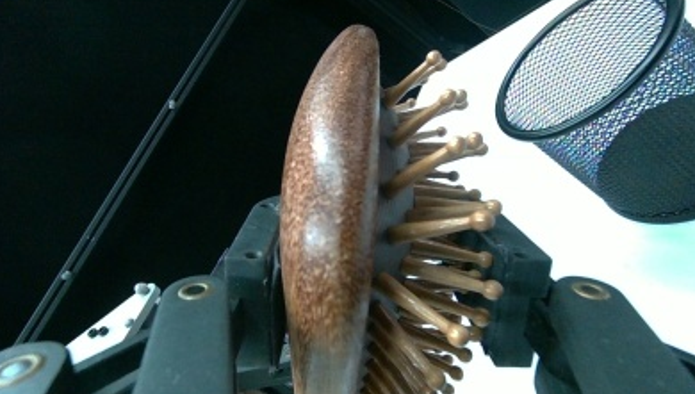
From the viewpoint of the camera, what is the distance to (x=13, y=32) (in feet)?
3.230

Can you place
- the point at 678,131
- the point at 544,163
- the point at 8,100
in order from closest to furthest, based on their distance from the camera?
1. the point at 678,131
2. the point at 544,163
3. the point at 8,100

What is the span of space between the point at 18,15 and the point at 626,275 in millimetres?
1377

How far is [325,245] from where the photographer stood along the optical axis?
0.208 ft

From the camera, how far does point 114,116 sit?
1.065 m

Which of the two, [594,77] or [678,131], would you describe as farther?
[594,77]

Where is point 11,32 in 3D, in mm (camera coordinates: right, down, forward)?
(-874, -427, 983)

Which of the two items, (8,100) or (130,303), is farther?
(8,100)

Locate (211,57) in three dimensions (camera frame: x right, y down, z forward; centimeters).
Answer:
(-41.3, -42.1, 116.3)

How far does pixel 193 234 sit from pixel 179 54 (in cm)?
53.9

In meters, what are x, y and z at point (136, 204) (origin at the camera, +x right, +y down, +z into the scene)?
(-0.605, 0.020, 1.090)

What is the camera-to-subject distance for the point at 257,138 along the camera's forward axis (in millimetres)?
1254

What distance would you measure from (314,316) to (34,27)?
4.364 feet

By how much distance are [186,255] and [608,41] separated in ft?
3.823

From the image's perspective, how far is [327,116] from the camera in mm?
69

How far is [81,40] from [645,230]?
51.01 inches

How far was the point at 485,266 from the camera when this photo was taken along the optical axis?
0.081m

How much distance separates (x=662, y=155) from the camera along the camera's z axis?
183 millimetres

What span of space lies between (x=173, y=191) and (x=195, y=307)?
1178mm

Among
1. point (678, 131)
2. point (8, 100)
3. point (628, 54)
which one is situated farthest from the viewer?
point (8, 100)

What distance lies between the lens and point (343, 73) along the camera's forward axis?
0.073 metres

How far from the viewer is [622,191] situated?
0.209m
